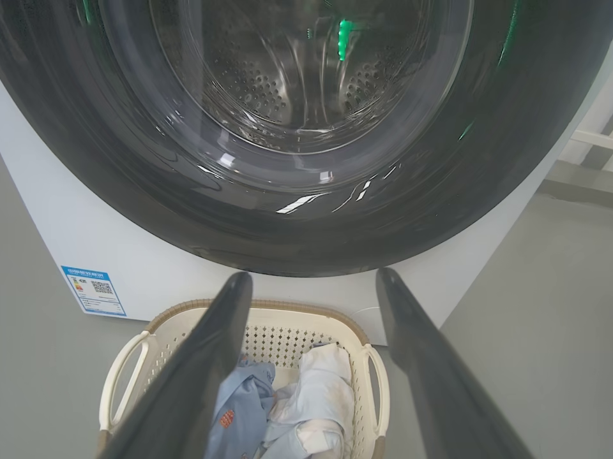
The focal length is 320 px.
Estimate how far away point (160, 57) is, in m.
0.29
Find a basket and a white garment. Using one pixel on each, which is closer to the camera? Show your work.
Basket: at (287, 326), depth: about 45.5 cm
White garment: at (313, 412), depth: about 35.8 cm
Depths: 35.8 < 45.5
Closer: white garment
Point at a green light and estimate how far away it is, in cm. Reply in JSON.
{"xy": [347, 24], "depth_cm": 28.5}
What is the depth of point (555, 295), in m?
0.72
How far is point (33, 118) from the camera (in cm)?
26.5
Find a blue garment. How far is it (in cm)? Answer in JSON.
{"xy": [244, 400], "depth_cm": 34.8}
